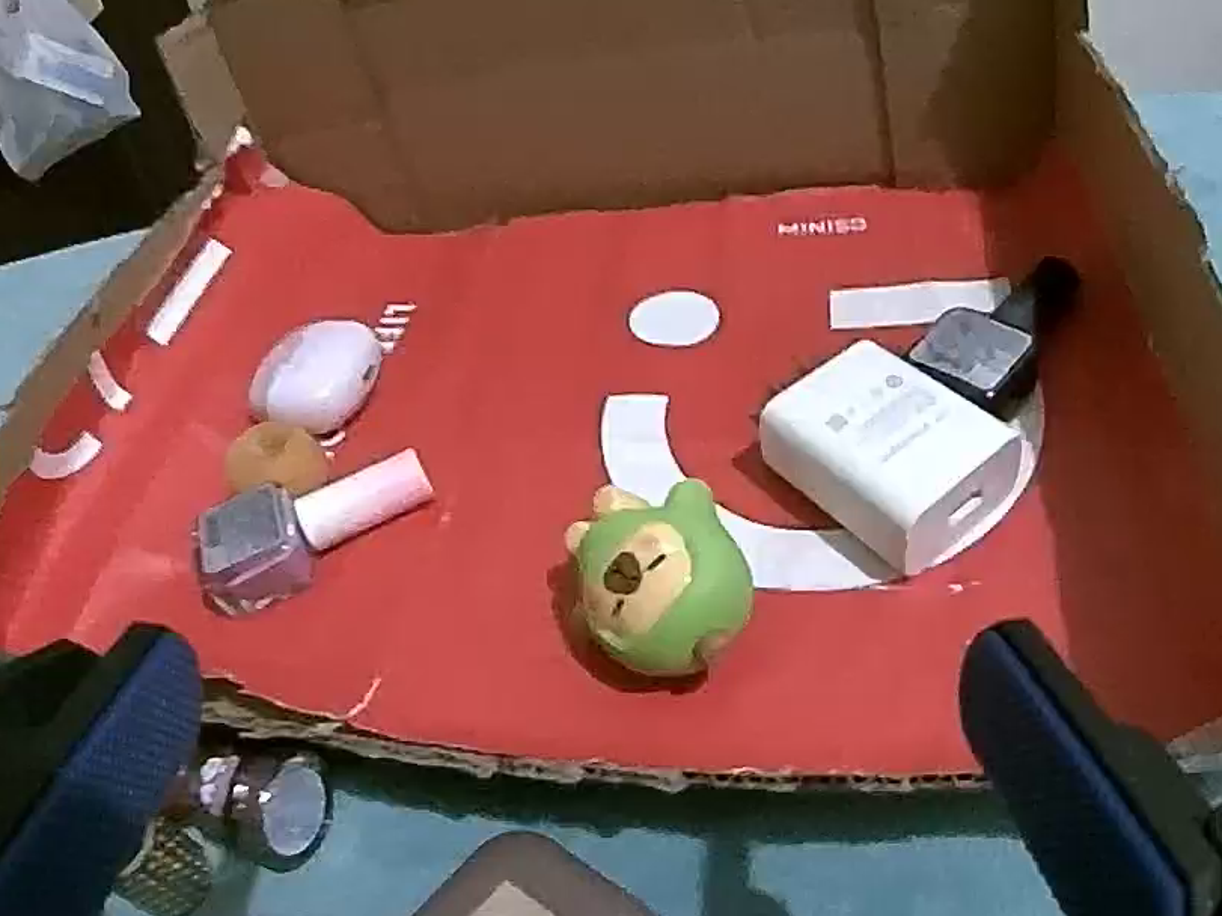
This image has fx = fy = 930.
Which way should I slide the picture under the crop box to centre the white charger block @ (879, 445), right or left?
left
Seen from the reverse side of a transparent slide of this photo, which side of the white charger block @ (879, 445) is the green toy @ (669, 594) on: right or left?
right
